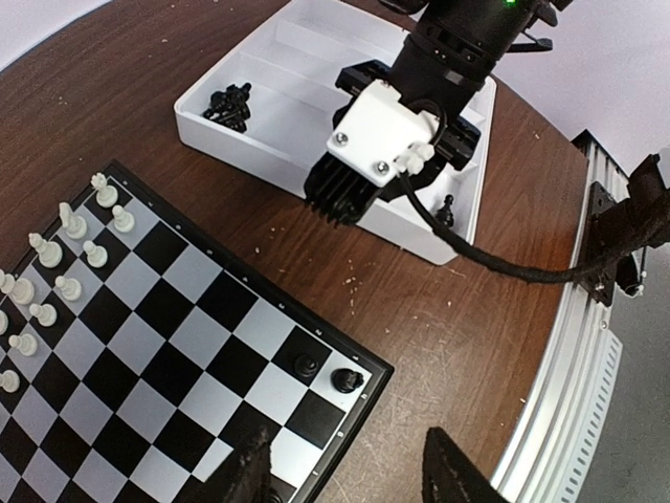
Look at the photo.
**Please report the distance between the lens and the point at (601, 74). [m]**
about 0.398 m

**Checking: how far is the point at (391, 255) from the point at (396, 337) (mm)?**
about 70 mm

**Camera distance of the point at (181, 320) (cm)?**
about 21.9 cm

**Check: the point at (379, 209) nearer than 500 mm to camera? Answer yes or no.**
yes

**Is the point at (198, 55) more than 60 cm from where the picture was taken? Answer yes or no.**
no

